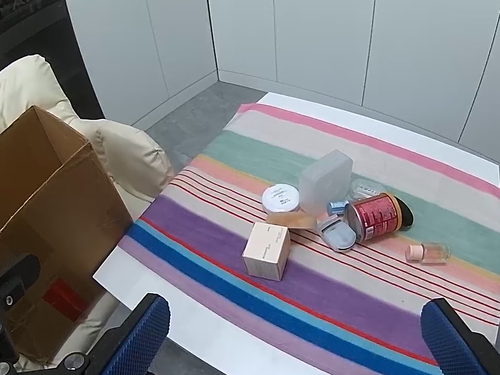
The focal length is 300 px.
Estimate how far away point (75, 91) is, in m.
0.925
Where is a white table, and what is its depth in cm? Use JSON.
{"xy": [175, 295], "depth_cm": 36.2}
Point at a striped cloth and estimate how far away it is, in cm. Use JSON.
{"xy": [341, 295], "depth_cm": 36.4}
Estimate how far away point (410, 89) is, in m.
1.114
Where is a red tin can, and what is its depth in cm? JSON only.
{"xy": [374, 218], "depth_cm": 37.9}
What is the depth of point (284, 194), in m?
0.447
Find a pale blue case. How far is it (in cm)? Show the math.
Location: (340, 237)
Edges: (325, 244), (348, 224)
Span in the image = sqrt((348 - 325)^2 + (244 - 224)^2) = 30 px
True span: about 4.2 cm
Distance from the camera = focal length * true span / span in the image = 300 * 4.2 / 30 = 42.0 cm
